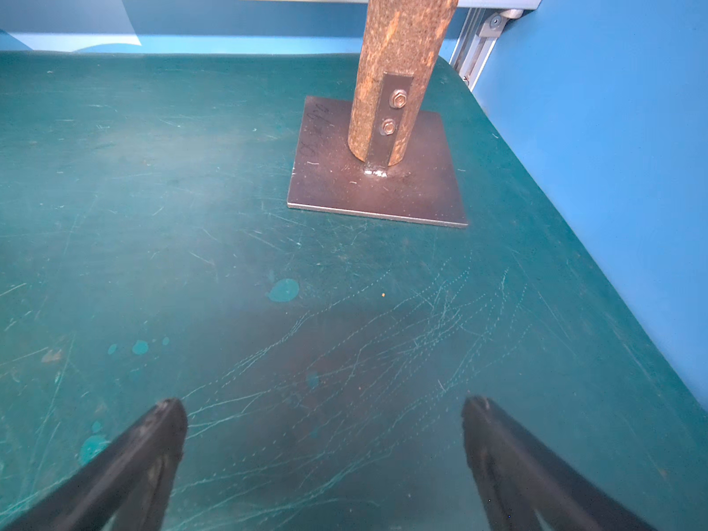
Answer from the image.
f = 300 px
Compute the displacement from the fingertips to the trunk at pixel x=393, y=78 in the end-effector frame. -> Go 0.049 metres to the right, 0.096 metres up and 0.161 metres forward.
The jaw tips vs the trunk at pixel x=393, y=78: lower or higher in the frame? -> The jaw tips are lower in the frame.
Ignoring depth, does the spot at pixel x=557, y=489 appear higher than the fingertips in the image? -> No.
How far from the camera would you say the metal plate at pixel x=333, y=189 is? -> It's about 0.251 metres away.
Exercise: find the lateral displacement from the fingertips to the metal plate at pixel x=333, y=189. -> Probably 0.013 metres to the right.
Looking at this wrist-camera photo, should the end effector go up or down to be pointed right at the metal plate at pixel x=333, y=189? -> Shift up, then it points at the metal plate at pixel x=333, y=189.
